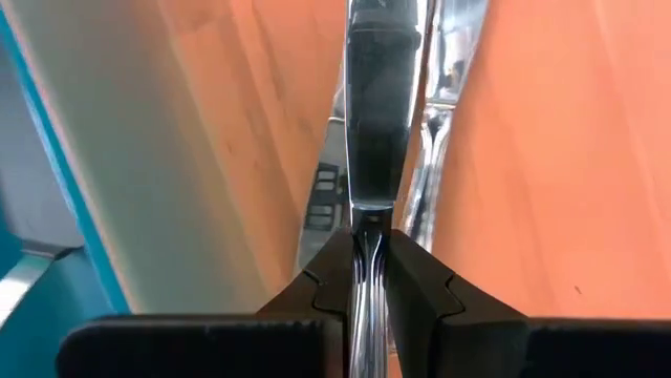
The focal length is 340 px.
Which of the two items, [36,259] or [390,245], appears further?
[36,259]

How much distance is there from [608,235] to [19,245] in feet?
0.961

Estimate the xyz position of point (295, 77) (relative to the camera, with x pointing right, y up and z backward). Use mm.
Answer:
(-19, 51, -152)

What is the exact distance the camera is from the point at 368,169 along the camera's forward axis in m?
0.098

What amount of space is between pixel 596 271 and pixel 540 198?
3.8cm

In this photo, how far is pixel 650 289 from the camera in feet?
0.452

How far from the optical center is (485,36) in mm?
138

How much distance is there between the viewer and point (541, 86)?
136 millimetres

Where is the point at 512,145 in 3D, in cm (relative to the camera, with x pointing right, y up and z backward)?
(7.3, 1.9, -14.2)

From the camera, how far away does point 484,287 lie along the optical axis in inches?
5.92

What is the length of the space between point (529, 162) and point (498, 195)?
0.061 feet

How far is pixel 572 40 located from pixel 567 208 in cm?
6.7

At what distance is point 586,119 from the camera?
0.134 meters

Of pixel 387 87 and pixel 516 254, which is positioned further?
pixel 516 254

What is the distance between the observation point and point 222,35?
0.153m

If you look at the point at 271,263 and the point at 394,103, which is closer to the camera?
the point at 394,103

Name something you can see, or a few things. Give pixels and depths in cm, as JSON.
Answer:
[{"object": "thin silver knife", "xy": [373, 147], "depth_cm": 9.7}]

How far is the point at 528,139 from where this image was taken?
0.140 metres
